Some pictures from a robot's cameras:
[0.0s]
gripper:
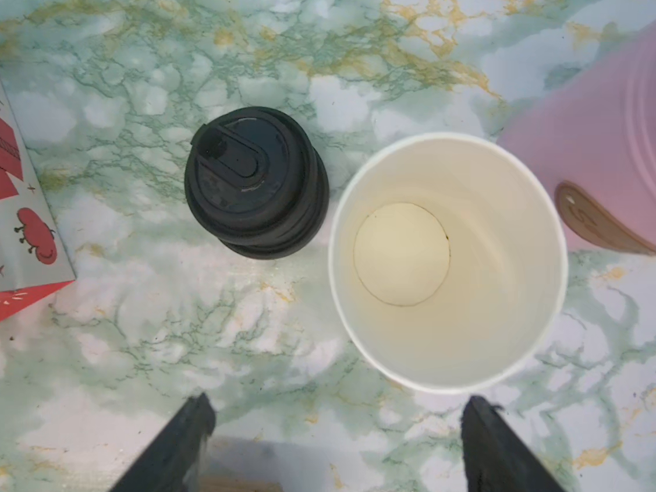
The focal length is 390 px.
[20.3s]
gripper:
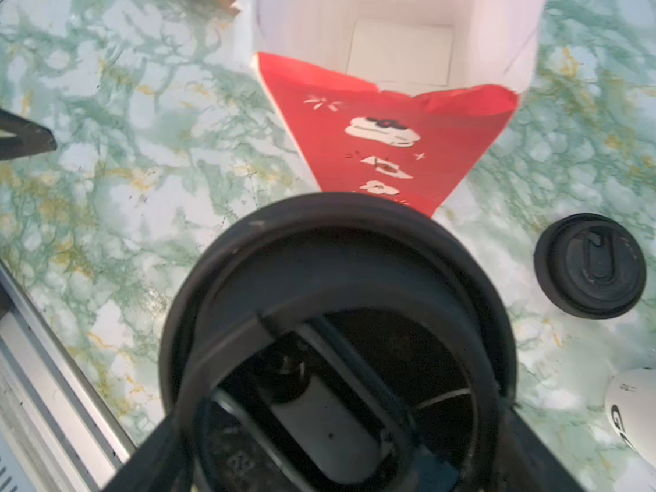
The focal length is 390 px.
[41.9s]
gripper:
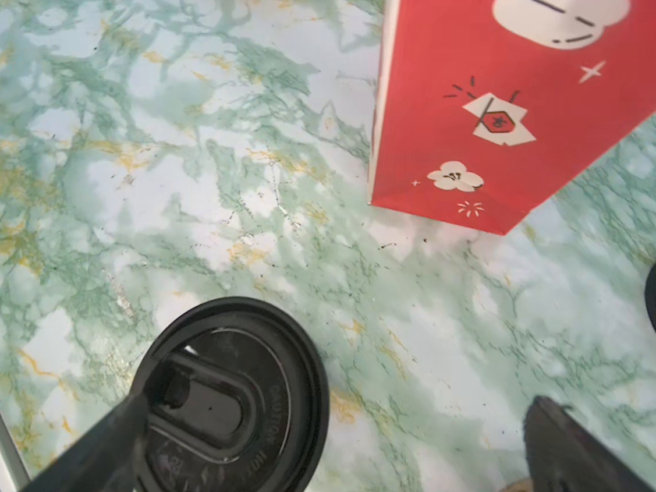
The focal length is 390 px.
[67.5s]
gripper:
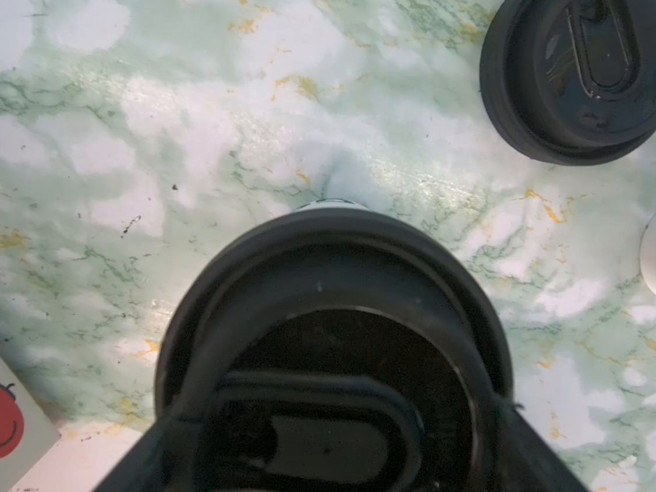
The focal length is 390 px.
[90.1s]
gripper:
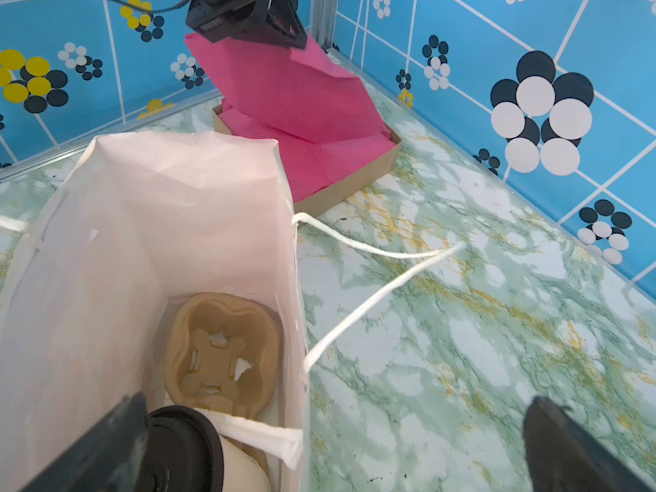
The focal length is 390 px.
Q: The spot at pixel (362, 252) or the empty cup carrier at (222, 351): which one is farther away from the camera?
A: spot at pixel (362, 252)
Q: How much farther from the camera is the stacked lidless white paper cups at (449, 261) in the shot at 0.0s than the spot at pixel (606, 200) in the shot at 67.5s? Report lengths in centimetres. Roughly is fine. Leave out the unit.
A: 5
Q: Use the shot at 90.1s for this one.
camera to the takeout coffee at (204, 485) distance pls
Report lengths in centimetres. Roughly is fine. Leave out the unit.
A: 26
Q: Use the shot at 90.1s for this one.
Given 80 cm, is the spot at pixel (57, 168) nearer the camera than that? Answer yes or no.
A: yes
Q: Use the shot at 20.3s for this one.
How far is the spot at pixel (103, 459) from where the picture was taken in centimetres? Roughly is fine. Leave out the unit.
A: 42
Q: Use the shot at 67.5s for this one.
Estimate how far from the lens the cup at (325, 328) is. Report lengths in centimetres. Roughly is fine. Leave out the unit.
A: 8
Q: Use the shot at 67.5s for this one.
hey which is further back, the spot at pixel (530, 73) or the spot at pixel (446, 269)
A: spot at pixel (530, 73)
